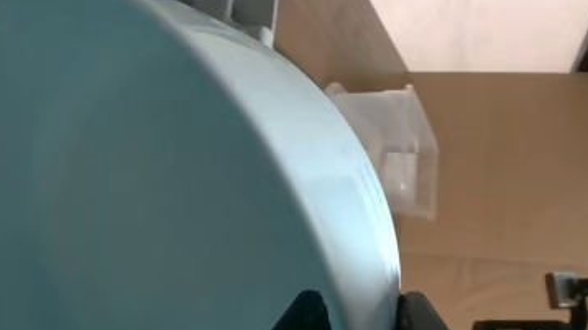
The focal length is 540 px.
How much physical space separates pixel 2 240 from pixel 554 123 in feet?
3.755

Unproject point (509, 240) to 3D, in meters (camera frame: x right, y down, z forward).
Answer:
(0.462, 0.162, 1.106)

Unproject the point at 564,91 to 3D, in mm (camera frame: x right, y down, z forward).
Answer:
(592, -161, 1104)

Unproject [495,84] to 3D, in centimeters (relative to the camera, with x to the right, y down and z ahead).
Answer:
(45.2, -18.0, 115.1)

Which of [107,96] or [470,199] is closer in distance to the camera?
[107,96]

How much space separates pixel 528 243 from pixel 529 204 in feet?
0.273

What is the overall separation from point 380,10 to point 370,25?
52mm

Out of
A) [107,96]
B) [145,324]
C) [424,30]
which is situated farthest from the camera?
[424,30]

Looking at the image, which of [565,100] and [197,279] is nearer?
[197,279]

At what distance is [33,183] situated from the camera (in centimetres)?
16.4

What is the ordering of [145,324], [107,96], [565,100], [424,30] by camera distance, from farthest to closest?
[565,100] → [424,30] → [145,324] → [107,96]

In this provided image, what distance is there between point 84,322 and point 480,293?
1073mm

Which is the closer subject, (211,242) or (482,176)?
(211,242)

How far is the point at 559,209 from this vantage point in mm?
1079

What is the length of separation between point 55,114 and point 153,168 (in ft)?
0.101

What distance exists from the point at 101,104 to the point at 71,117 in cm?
1.1

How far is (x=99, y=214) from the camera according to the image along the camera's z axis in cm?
16.7

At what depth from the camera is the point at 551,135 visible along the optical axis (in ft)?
3.612

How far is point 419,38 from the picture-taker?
3.267 feet

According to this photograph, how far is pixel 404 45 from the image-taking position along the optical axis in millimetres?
1045

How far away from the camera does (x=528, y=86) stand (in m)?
1.129

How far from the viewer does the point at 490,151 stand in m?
1.138

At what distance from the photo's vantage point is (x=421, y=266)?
1161mm
